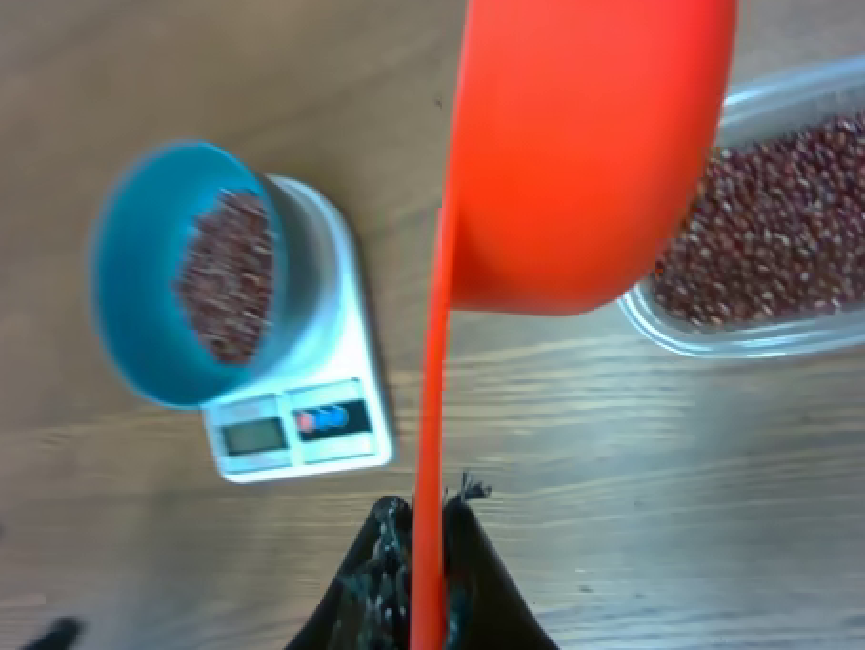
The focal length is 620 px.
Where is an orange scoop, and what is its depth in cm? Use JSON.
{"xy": [597, 39], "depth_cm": 9.2}
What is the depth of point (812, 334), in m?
0.269
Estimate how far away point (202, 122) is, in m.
0.523
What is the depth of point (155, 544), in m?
0.536
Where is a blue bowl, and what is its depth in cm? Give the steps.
Pixel: (172, 183)
Endpoints: (189, 142), (189, 406)
Size in pixels = 406 - 142 = 264 px
True size ~ 16.8 cm
Depth = focal length * true size / size in pixels = 620 * 16.8 / 264 = 39.5 cm
